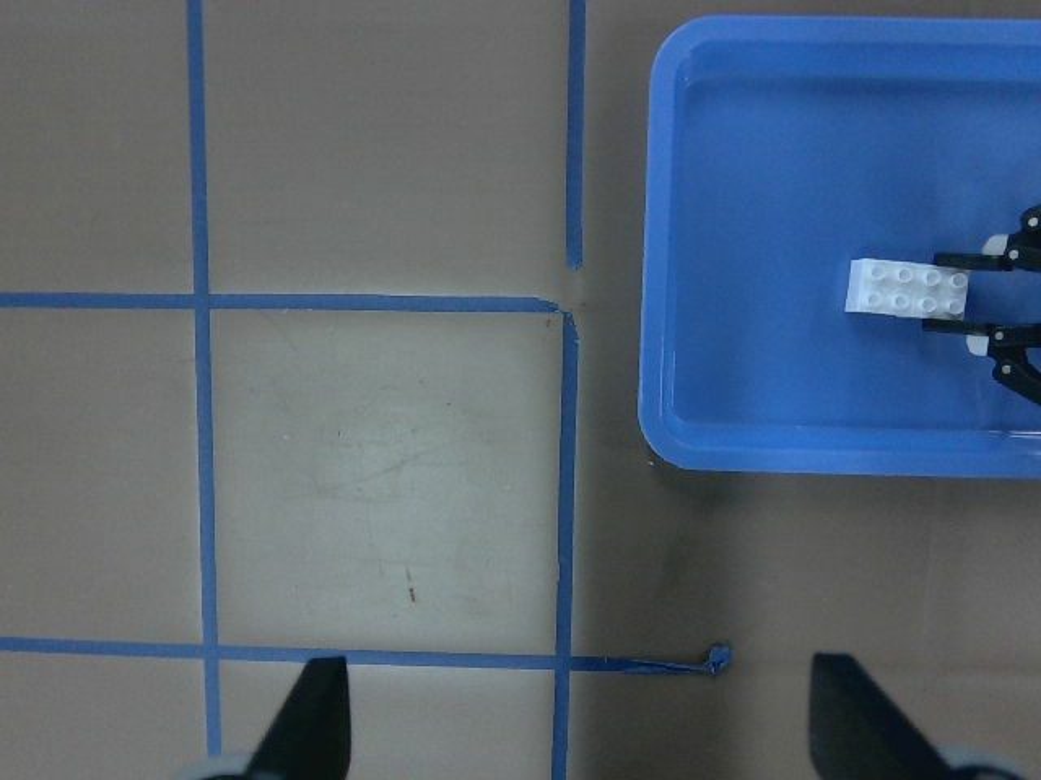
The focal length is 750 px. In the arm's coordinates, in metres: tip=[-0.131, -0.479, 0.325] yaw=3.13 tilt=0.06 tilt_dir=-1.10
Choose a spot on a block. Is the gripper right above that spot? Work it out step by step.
Block: at (895, 288)
Spot straight below the gripper: (562, 450)
Offset right in the picture ≈ 0.201 m
Offset up in the picture ≈ 0.096 m
Picture right, in the arm's axes = (cos(yaw), sin(yaw)) = (cos(3.13), sin(3.13)) = (-1.000, 0.012)
Picture up, in the arm's axes = (-sin(yaw), cos(yaw)) = (-0.012, -1.000)
Move = offset right · picture right + offset up · picture up = 0.201 · (-1.000, 0.012) + 0.096 · (-0.012, -1.000) = (-0.202, -0.094) m
New position = tip + move = (-0.131, -0.479) + (-0.202, -0.094) = (-0.333, -0.573) m
Length of the move = √((-0.202)² + (-0.094)²) = 0.223 m
Lined up (within 0.02 m)? 0.223 ≥ 0.02, so no
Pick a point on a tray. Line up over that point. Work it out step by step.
Tray: at (818, 145)
Spot straight below the gripper: (562, 450)
Offset right in the picture ≈ 0.162 m
Offset up in the picture ≈ 0.187 m
Picture right, in the arm's axes = (cos(yaw), sin(yaw)) = (cos(3.13), sin(3.13)) = (-1.000, 0.012)
Picture up, in the arm's axes = (-sin(yaw), cos(yaw)) = (-0.012, -1.000)
Move = offset right · picture right + offset up · picture up = 0.162 · (-1.000, 0.012) + 0.187 · (-0.012, -1.000) = (-0.164, -0.185) m
New position = tip + move = (-0.131, -0.479) + (-0.164, -0.185) = (-0.295, -0.664) m
Length of the move = √((-0.164)² + (-0.185)²) = 0.247 m
Lined up to begin with (within 0.02 m)? 0.247 ≥ 0.02, so no
